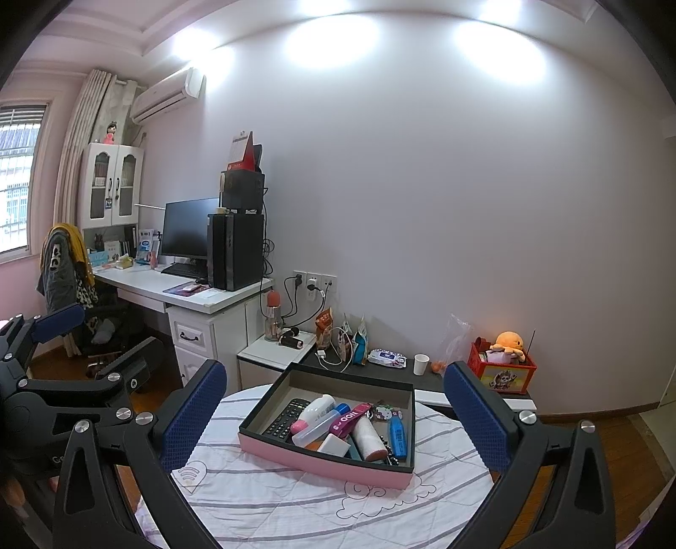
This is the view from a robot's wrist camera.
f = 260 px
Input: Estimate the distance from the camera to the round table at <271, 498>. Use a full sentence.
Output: Measured from the camera, the round table at <271, 498> is 27.9 cm away.
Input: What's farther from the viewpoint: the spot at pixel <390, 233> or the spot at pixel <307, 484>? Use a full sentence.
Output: Between the spot at pixel <390, 233> and the spot at pixel <307, 484>, the greater distance from the camera belongs to the spot at pixel <390, 233>.
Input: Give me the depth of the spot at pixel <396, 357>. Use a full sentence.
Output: Relative to the camera, the spot at pixel <396, 357> sits at a depth of 127.8 cm.
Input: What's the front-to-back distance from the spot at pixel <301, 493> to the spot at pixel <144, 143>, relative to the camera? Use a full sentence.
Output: The additional distance from the camera to the spot at pixel <144, 143>, beyond the spot at pixel <301, 493>, is 131.3 cm.
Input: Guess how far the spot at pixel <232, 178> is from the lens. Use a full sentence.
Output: The spot at pixel <232, 178> is at a depth of 110.2 cm.
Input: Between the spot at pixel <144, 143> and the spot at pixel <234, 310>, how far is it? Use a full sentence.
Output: The Euclidean distance from the spot at pixel <234, 310> to the spot at pixel <144, 143> measures 194.5 cm.
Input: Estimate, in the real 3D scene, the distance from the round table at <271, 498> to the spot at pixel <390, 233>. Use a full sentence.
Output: Measured in 3D, the distance from the round table at <271, 498> to the spot at pixel <390, 233> is 116.2 cm.
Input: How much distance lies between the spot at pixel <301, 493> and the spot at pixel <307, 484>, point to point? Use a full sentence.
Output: From the spot at pixel <301, 493> to the spot at pixel <307, 484> it is 2.0 cm.
